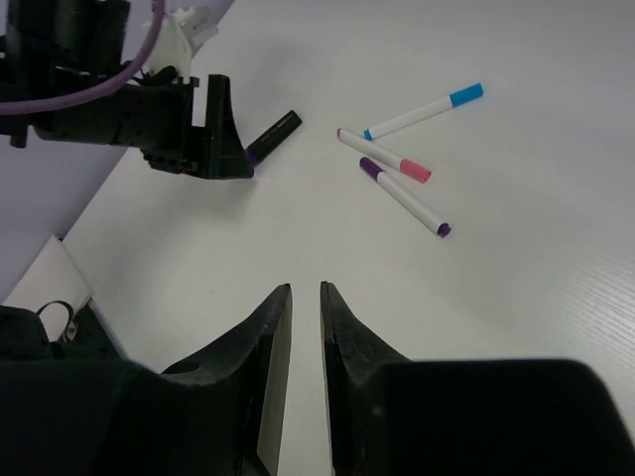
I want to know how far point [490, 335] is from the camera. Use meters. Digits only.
0.302
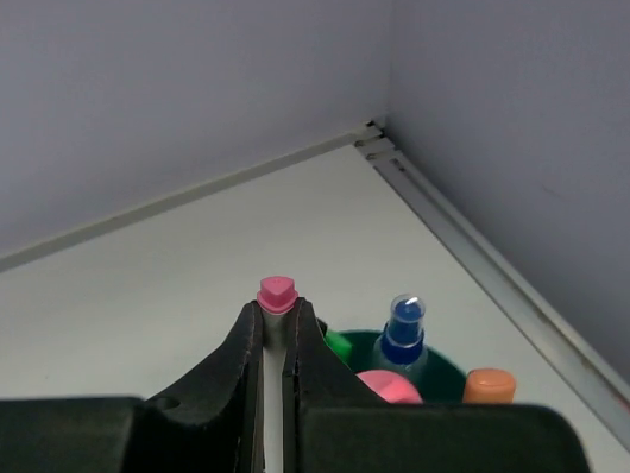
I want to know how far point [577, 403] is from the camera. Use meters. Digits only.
0.361
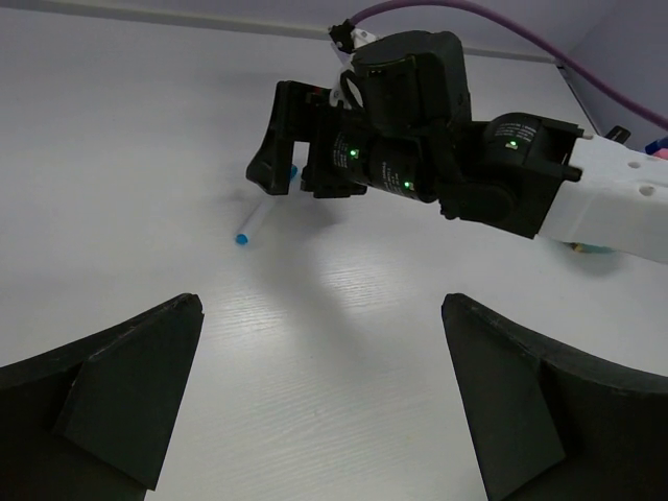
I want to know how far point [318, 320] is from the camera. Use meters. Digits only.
0.419
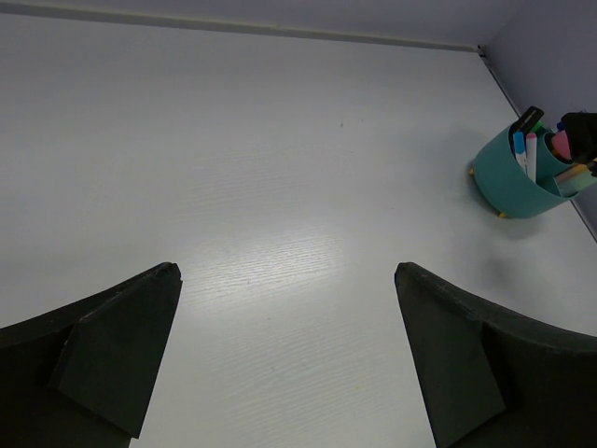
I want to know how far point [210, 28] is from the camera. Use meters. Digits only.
0.571
